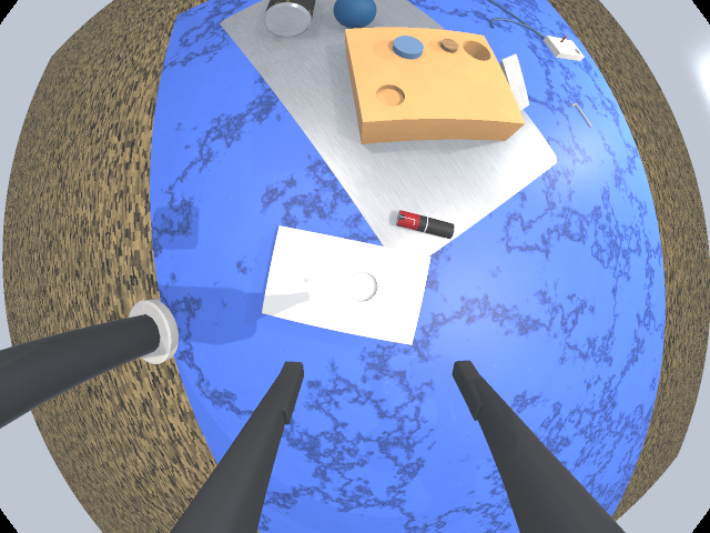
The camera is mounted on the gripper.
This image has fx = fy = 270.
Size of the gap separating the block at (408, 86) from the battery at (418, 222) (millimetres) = 91
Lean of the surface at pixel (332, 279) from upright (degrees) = 90
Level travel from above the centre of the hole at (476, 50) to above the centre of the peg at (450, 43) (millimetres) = 44
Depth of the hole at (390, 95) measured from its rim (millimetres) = 8
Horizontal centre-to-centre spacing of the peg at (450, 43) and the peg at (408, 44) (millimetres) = 61
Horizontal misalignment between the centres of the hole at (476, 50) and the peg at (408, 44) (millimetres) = 104
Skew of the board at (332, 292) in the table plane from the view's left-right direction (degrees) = 12
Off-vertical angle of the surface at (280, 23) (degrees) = 0
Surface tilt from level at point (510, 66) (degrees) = 40
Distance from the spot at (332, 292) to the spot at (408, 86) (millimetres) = 252
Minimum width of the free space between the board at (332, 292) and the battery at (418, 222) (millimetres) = 26
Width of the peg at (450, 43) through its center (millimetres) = 23
